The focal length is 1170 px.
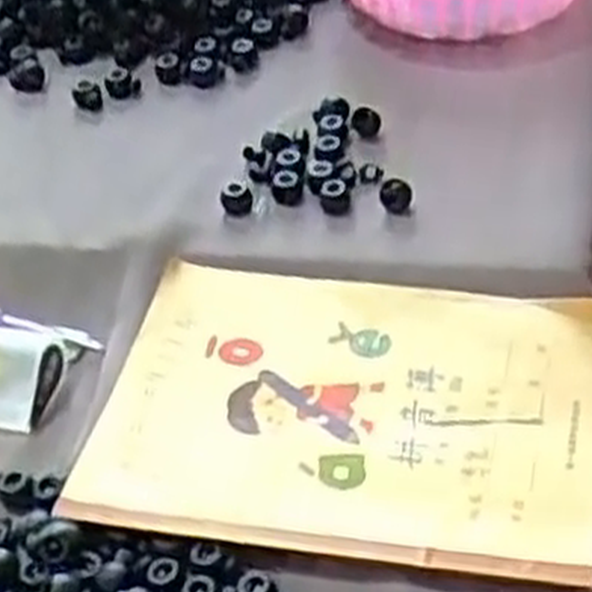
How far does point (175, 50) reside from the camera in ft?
2.248

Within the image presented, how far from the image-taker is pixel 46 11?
2.349 feet

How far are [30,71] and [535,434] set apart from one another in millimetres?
386

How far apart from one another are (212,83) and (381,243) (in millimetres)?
185

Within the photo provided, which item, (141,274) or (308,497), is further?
(141,274)

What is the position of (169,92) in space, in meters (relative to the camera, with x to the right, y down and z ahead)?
(-0.070, -0.113, 0.671)

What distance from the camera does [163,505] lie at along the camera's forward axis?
0.462 metres

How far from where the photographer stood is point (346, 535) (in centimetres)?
44.1

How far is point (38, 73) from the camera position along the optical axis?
69.7 cm

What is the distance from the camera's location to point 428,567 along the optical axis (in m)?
0.429

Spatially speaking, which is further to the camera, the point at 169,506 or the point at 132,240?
the point at 132,240

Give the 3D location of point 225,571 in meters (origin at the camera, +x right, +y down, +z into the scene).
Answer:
(-0.026, 0.104, 0.439)

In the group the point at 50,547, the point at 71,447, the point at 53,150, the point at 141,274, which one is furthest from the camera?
the point at 53,150

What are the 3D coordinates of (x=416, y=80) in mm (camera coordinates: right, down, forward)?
(69, -122, 671)

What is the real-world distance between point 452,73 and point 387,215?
14.4 centimetres

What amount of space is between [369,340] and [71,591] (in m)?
0.165

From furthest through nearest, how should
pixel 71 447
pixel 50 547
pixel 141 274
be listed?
pixel 141 274 → pixel 71 447 → pixel 50 547

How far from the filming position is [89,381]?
0.525 m

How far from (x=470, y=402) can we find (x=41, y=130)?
305mm

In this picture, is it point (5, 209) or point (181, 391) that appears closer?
point (181, 391)

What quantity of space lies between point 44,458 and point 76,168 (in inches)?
7.24

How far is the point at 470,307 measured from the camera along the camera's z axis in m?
0.521

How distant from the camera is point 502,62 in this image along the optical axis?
0.664 metres
